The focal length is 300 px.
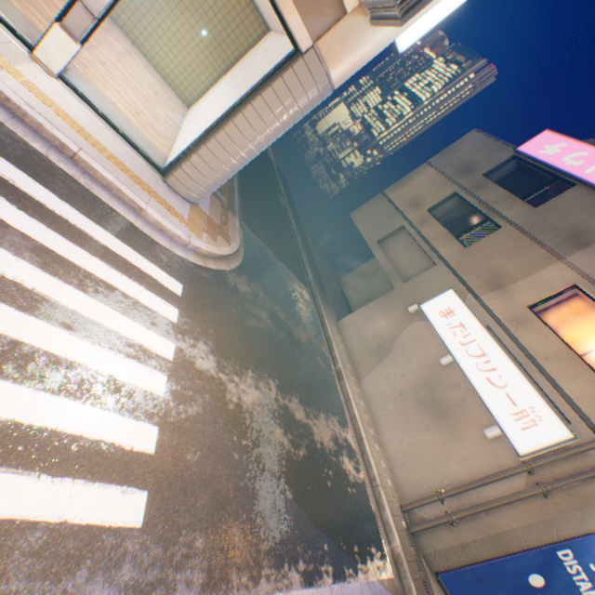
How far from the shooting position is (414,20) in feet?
20.8

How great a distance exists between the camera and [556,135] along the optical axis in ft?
44.6

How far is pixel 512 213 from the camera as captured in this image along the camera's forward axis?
42.4ft

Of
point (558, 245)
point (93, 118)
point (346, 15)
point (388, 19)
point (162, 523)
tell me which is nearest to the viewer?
point (162, 523)

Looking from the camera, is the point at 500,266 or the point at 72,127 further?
the point at 500,266

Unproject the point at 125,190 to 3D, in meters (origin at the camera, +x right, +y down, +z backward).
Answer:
(-3.38, -2.11, -5.86)

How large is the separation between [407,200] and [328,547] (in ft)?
54.5

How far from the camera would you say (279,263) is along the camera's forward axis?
1284 cm

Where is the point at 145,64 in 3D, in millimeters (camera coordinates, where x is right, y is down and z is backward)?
(-5668, -8684, -11094)

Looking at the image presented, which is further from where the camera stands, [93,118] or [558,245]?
[558,245]

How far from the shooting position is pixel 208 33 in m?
11.2

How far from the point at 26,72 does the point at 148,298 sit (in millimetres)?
4544

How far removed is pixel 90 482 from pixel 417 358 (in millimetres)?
11159

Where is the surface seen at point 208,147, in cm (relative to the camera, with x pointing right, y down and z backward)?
(-209, -353, -699)

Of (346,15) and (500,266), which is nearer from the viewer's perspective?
(346,15)

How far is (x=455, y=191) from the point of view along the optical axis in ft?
51.1

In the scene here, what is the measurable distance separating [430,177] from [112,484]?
19.3m

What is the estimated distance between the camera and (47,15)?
692cm

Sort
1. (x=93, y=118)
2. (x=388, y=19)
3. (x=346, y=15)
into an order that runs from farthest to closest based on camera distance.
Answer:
(x=93, y=118) > (x=346, y=15) > (x=388, y=19)

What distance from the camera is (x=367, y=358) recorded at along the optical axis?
1308 cm

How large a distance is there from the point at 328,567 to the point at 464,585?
19.4 ft

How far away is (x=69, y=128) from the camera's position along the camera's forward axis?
538 centimetres

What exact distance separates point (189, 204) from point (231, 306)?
118 inches
